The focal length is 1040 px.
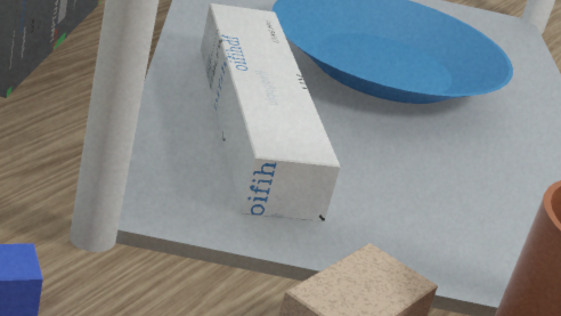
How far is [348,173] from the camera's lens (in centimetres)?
57.9

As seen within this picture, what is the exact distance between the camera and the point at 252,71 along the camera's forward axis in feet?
1.922

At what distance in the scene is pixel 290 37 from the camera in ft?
2.191

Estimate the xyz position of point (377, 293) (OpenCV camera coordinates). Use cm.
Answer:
(4.0, 5.5, 42.4)

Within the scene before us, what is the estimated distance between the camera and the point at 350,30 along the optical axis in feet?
2.476

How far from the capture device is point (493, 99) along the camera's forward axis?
715 millimetres

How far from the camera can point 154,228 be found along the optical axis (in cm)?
49.0

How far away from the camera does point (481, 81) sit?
0.702 m

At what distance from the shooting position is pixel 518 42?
0.826 metres

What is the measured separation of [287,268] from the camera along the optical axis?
49.1 centimetres
